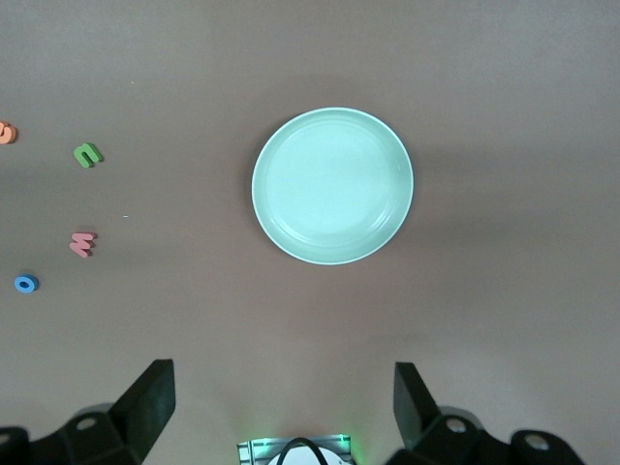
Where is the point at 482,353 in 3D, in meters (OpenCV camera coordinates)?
(0.275, 0.192, 0.600)

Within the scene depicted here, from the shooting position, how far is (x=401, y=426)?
0.448 ft

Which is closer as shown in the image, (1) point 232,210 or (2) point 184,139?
(2) point 184,139

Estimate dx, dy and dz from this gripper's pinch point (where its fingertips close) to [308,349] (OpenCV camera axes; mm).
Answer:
(5, 118, 413)

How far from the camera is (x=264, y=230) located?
1.543 feet

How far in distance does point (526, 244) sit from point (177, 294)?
1.639 feet

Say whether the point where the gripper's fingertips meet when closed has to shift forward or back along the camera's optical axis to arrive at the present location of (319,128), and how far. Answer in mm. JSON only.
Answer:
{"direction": "forward", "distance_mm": 281}

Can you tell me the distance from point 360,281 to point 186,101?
32.6 cm

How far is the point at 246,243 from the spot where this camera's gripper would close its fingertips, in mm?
353

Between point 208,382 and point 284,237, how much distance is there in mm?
281

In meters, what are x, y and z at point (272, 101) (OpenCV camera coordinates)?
(-0.046, -0.156, 0.438)

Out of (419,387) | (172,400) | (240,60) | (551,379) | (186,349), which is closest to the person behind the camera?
(419,387)

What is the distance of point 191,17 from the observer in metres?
0.401

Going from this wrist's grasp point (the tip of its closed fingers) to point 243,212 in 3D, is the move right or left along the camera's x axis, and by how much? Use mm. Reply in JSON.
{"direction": "left", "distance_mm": 78}

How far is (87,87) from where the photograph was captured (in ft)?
1.378

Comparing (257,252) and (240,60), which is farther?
(257,252)

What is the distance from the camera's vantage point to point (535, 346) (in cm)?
60.2

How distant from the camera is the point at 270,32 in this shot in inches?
16.17

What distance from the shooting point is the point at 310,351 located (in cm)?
57.9

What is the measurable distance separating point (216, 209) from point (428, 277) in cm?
31.2

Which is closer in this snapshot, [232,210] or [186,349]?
[232,210]

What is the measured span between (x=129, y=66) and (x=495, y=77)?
1.390ft

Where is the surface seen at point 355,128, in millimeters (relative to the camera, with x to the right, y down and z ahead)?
(51, -126, 445)

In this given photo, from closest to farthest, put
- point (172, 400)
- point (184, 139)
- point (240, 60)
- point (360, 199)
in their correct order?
point (172, 400) < point (240, 60) < point (184, 139) < point (360, 199)

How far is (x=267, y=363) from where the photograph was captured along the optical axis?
58.3 centimetres

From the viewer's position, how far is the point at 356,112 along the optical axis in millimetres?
424

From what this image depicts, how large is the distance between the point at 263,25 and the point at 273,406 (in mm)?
554
